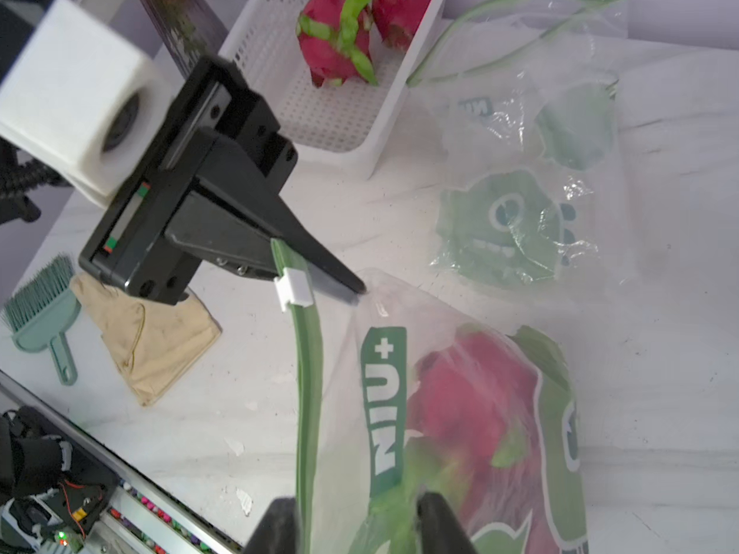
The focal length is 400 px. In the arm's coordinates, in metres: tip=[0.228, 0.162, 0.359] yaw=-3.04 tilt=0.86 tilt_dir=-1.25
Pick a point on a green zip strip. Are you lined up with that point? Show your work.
Green zip strip: at (307, 421)
Where the gripper would land if it went straight down: (436, 474)
Gap right in the image ≈ -0.016 m
Gap up in the image ≈ 0.021 m
Image right, in the arm's axes = (cos(yaw), sin(yaw)) = (cos(-3.04), sin(-3.04)) = (-0.995, -0.101)
Image up, in the arm's axes = (-sin(yaw), cos(yaw)) = (0.101, -0.995)
Move = gap right × image right + gap up × image up = -0.016 × (-0.995, -0.101) + 0.021 × (0.101, -0.995) = (0.018, -0.019) m
New position = tip + move = (0.228, 0.162) + (0.018, -0.019) = (0.246, 0.143) m
Length of the move = √(0.018² + (-0.019)²) = 0.026 m
Lined up (within 0.02 m)? 0.026 ≥ 0.02, so no
